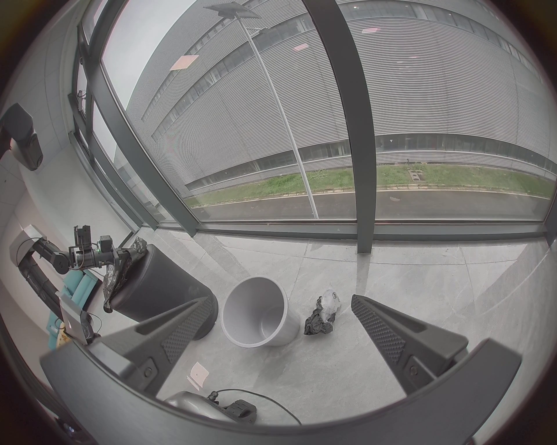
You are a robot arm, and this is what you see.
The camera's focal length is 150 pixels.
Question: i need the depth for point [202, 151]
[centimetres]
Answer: 71.9

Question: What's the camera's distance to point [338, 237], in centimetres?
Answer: 71.8

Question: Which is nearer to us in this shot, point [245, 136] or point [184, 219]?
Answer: point [245, 136]

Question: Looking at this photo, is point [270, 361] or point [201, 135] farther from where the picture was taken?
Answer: point [201, 135]

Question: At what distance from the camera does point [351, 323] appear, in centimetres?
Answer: 45.3

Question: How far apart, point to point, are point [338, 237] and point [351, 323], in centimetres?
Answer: 39.7

